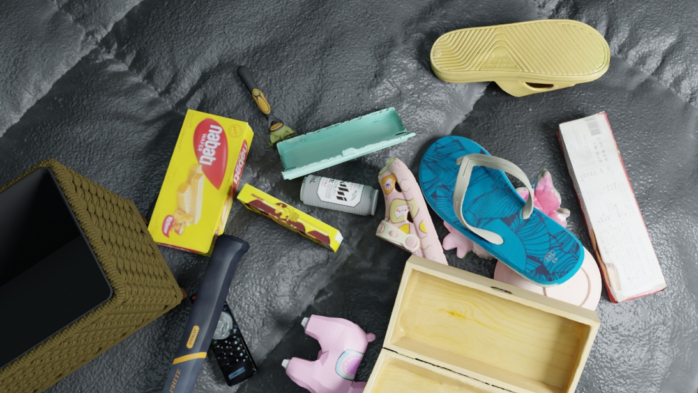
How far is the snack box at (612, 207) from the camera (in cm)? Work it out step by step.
Opposite edges: (582, 117), (641, 297)
Real span ≈ 27.6 cm
Apparent span = √((641 − 582)² + (297 − 117)²) = 189 px
Focal length ≈ 590 px
Distance from the camera = focal length × real span ÷ apparent span = 590 × 27.6 ÷ 189 = 86.2 cm
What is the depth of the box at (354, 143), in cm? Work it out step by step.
Opposite edges: (281, 162), (402, 122)
Real span ≈ 18.0 cm
Apparent span = √((402 − 281)² + (162 − 122)²) = 127 px
Distance from the camera = focal length × real span ÷ apparent span = 590 × 18.0 ÷ 127 = 83.6 cm
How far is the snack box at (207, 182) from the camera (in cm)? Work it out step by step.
Opposite edges: (222, 116), (180, 250)
Real span ≈ 20.1 cm
Apparent span = √((222 − 180)² + (250 − 116)²) = 140 px
Distance from the camera = focal length × real span ÷ apparent span = 590 × 20.1 ÷ 140 = 84.7 cm
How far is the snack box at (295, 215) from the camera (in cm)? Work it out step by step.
Opposite edges: (238, 192), (341, 243)
Real span ≈ 16.2 cm
Apparent span = √((341 − 238)² + (243 − 192)²) = 115 px
Distance from the camera = focal length × real span ÷ apparent span = 590 × 16.2 ÷ 115 = 83.1 cm
